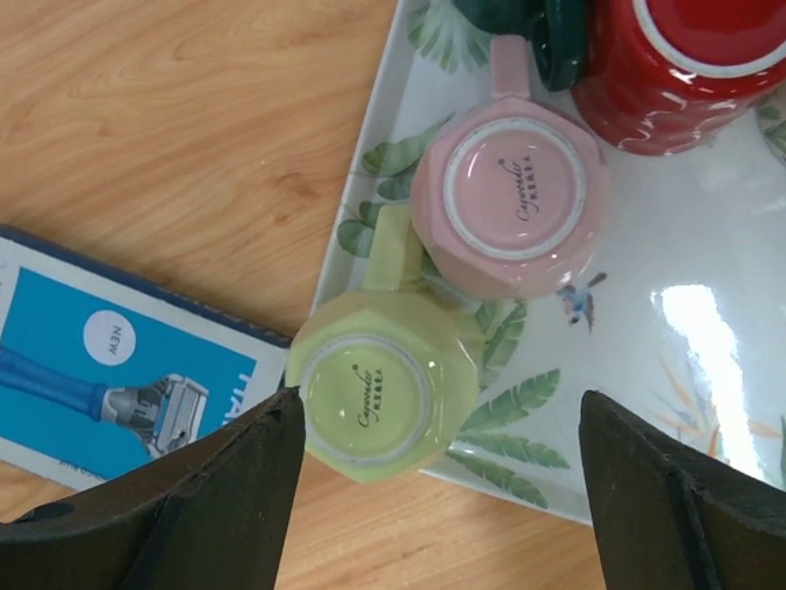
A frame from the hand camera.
1. how wide is the pink mug at (x=513, y=180), more than 0.03 m? Write 1 for yes and 0 for no.
1
2. Tell me the distance between the camera and the yellow-green mug at (x=385, y=347).
About 0.206 m
